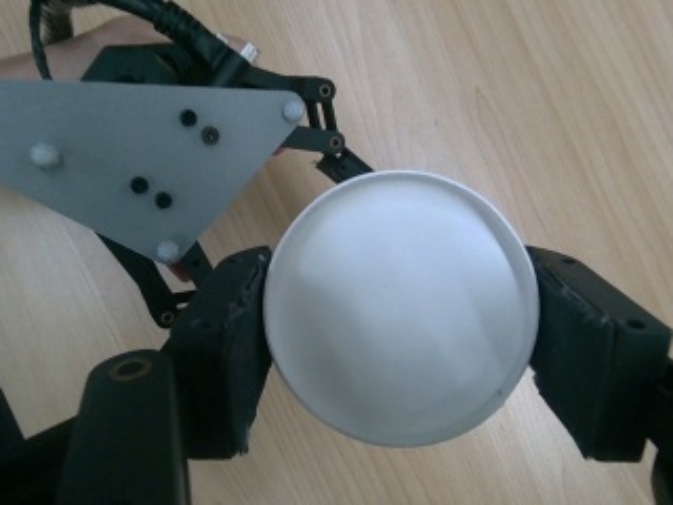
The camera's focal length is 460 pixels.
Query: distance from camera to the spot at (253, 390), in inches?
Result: around 3.3 in
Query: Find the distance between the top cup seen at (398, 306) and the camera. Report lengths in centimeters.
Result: around 8.8 cm
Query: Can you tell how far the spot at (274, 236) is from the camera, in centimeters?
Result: around 32.0 cm
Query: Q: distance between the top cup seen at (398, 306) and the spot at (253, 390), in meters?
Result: around 0.031 m
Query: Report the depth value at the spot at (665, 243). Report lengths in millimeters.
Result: around 316 mm
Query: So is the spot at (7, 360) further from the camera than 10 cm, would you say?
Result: yes
